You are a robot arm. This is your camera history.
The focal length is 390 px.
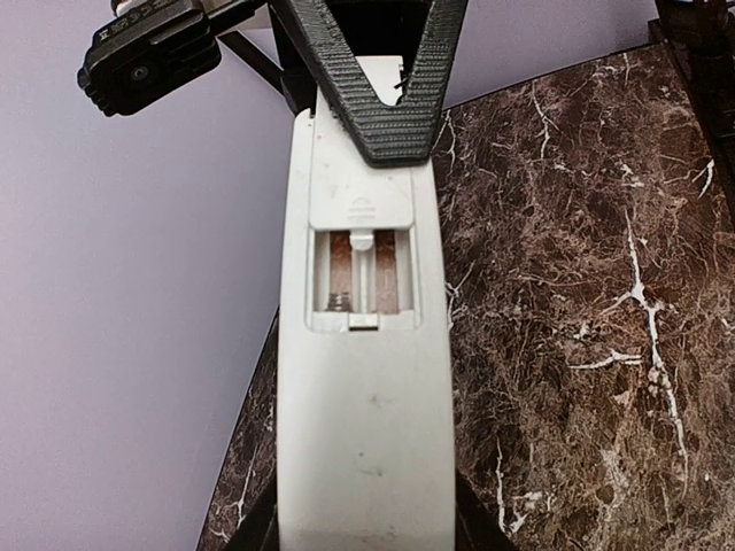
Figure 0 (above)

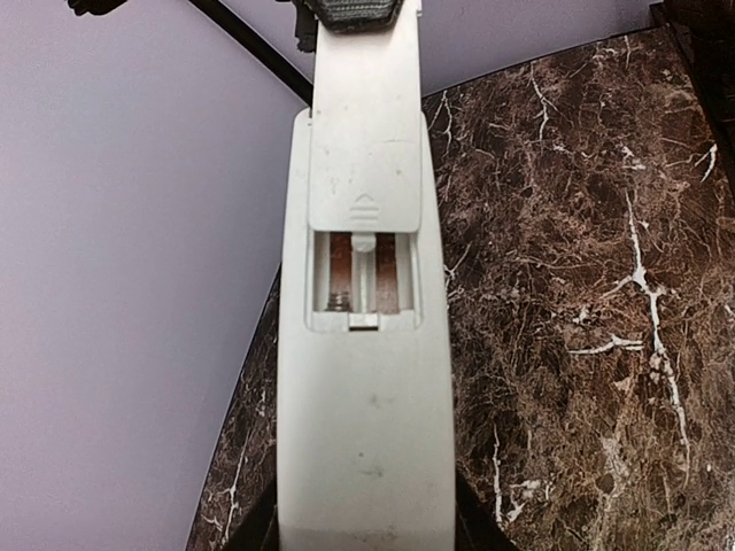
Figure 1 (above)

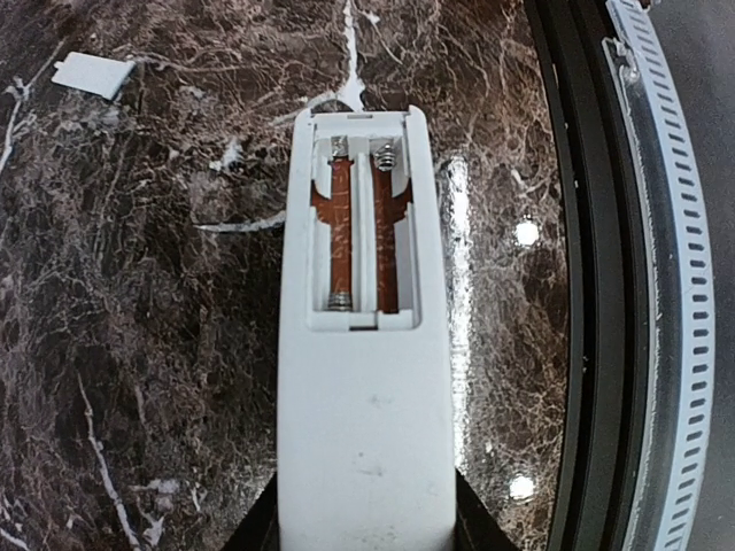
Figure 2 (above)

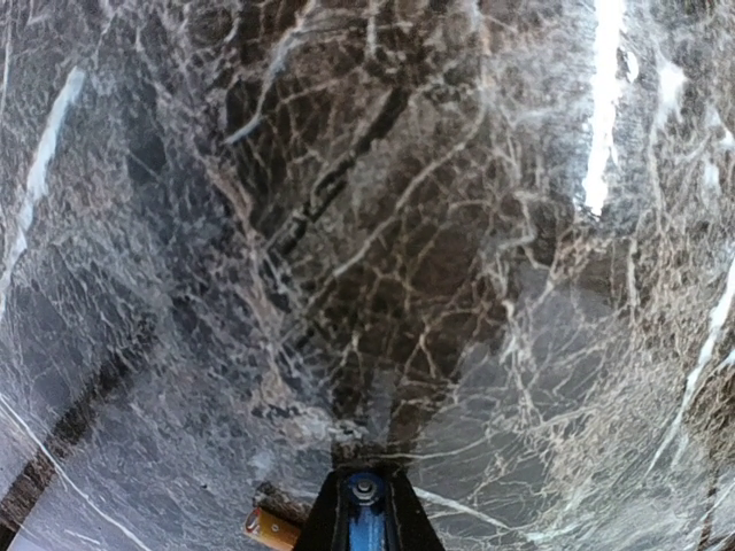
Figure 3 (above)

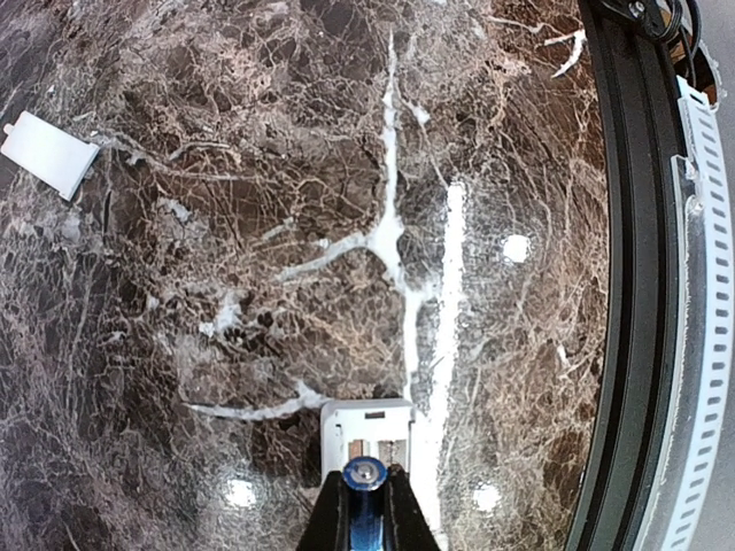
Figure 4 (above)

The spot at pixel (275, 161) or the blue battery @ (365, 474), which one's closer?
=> blue battery @ (365, 474)
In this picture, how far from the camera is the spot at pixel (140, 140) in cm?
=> 14.2
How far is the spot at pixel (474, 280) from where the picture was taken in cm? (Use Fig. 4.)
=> 15.4
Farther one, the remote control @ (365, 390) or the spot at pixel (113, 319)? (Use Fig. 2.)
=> spot at pixel (113, 319)
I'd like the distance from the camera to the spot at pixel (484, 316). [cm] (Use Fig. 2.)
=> 17.4
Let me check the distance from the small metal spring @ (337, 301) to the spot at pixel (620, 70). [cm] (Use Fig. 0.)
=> 61.9
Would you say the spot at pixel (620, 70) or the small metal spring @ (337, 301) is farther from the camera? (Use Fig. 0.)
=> spot at pixel (620, 70)
